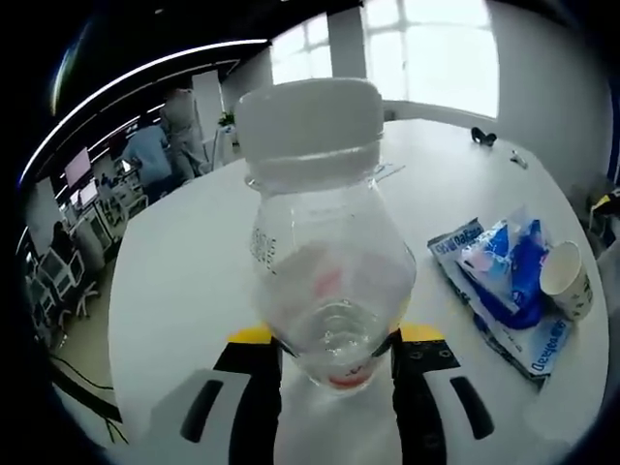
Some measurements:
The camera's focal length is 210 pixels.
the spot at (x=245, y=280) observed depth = 0.233 m
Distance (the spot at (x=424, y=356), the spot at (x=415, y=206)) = 0.295 m
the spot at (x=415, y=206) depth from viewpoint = 0.326 m
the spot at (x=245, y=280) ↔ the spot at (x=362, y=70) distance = 3.031 m
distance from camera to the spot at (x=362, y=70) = 2.075 m
